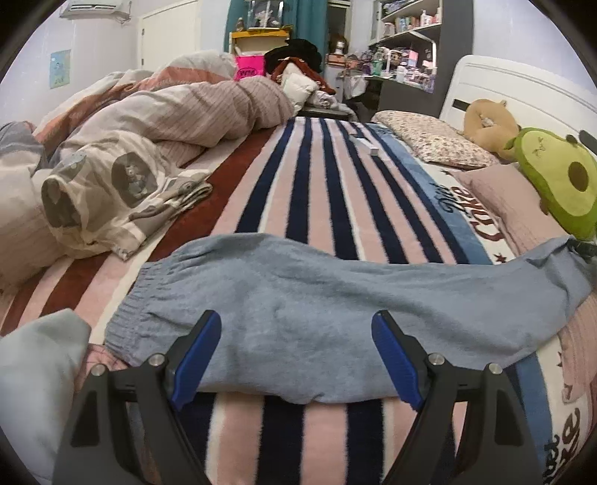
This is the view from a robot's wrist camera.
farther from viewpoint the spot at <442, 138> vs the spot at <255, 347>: the spot at <442, 138>
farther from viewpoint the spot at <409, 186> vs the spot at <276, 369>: the spot at <409, 186>
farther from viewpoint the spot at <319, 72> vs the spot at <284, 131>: the spot at <319, 72>
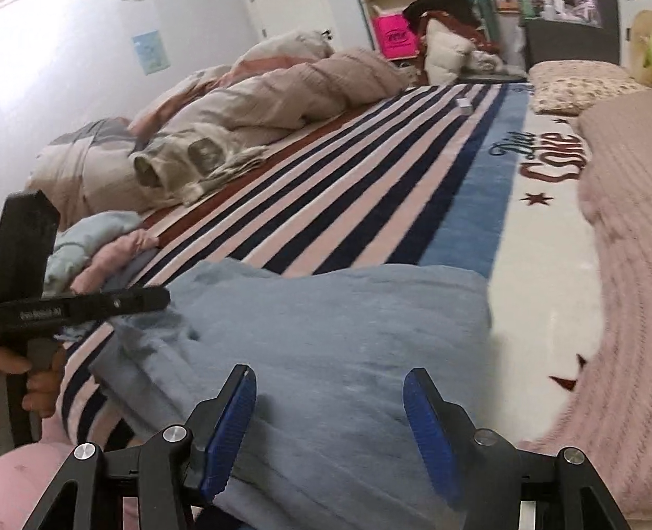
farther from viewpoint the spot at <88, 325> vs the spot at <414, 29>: the spot at <414, 29>
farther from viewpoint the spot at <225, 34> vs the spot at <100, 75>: the spot at <225, 34>
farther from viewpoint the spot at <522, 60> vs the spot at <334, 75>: the spot at <522, 60>
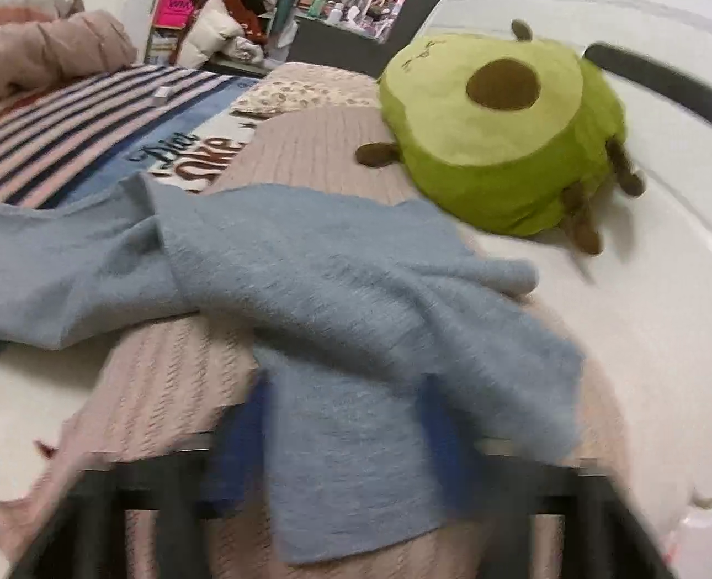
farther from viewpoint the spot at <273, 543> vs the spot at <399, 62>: the spot at <399, 62>
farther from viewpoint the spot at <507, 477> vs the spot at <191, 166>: the spot at <191, 166>
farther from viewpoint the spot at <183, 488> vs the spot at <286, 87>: the spot at <286, 87>
